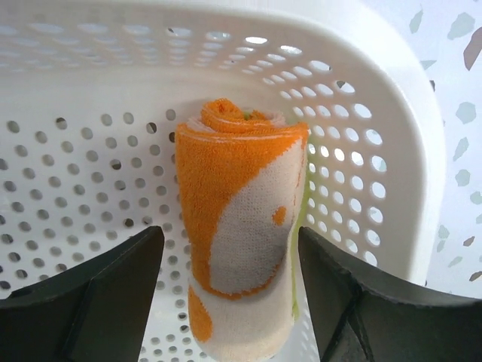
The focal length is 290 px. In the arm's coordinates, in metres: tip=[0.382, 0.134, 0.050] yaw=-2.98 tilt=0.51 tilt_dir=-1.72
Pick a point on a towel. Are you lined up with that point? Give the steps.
Towel: pixel (242, 164)
Where the gripper would land: (229, 231)
Error right in the image: about 0.002 m
Error up in the image: about 0.042 m
Image right, in the arm's axes = (cos(yaw), sin(yaw)) = (cos(-2.98), sin(-2.98)) = (-0.987, -0.161)
Image up, in the arm's axes = (-sin(yaw), cos(yaw)) = (0.161, -0.987)
Move = error right * image right + error up * image up = 0.002 * (-0.987, -0.161) + 0.042 * (0.161, -0.987) = (0.005, -0.042) m
New position = tip + move = (0.382, 0.134) + (0.005, -0.042) = (0.387, 0.092) m
Distance to move = sqrt(0.005^2 + (-0.042)^2) = 0.042 m
Lined up (within 0.02 m)? 0.042 >= 0.02, so no
